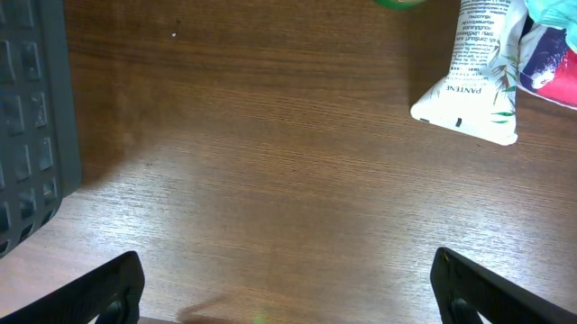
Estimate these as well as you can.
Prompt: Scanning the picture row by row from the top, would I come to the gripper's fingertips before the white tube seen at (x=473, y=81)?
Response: No

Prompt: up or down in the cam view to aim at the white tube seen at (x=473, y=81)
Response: Up

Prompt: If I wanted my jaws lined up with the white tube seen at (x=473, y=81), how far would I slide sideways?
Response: Right: 12cm

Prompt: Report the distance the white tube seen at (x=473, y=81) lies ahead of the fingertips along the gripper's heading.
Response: About 13cm

